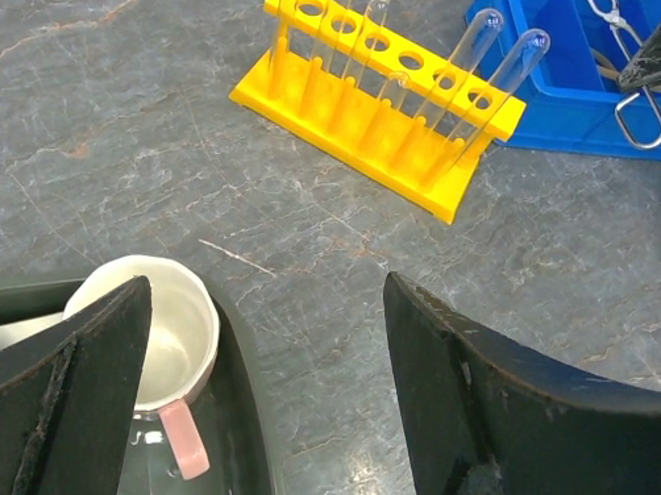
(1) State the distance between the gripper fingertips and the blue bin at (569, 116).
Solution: roughly 0.434 meters
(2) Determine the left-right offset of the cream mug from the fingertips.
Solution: left by 0.049 meters
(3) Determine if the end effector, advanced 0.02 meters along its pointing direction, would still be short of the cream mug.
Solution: yes
